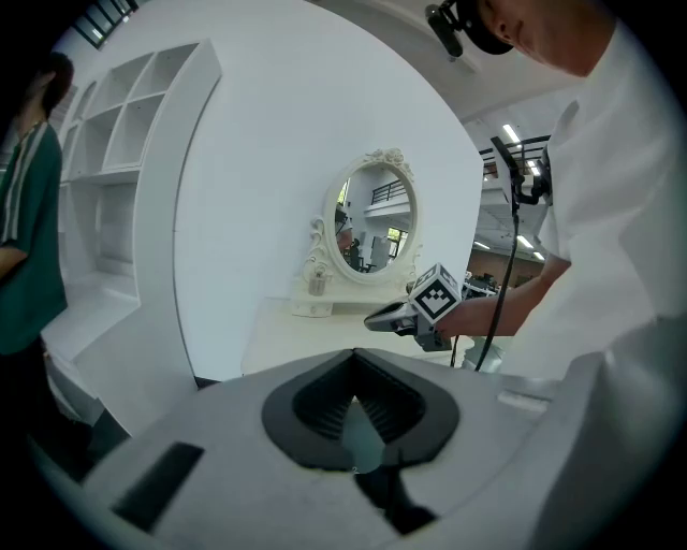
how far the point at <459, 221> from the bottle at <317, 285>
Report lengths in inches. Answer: Roughly 46.3 inches.
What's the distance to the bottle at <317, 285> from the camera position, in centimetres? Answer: Roughly 78.4 centimetres.
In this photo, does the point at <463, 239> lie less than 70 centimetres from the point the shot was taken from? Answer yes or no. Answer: No.
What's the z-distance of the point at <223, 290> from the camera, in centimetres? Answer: Roughly 75.8 centimetres.
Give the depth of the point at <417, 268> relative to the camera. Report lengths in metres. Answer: Roughly 1.029 metres.
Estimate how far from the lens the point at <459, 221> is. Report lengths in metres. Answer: Roughly 1.089 metres.
